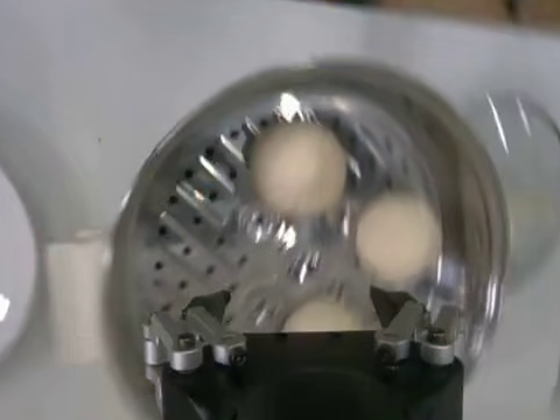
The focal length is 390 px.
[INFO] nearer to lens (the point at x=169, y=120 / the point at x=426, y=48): the point at x=169, y=120
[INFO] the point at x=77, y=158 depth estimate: 40.7 cm
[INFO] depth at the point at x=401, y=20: 47.5 cm
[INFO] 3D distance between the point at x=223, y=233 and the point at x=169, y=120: 17.9 cm
